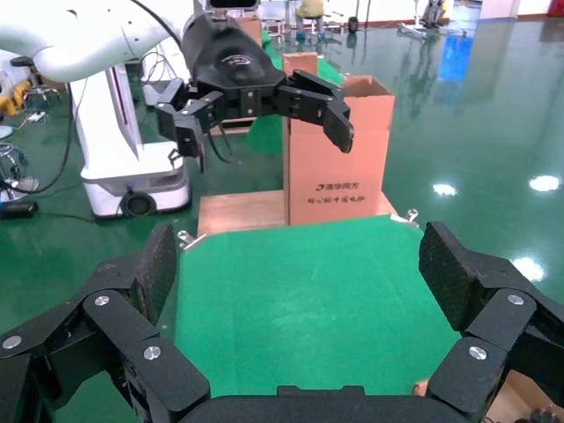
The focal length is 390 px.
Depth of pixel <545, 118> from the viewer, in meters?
3.041
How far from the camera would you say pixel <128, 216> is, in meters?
2.190
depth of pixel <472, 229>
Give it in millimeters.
1900
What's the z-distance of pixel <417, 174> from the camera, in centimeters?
235.0
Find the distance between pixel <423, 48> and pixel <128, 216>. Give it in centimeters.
389.8
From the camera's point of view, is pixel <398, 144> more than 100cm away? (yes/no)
Yes
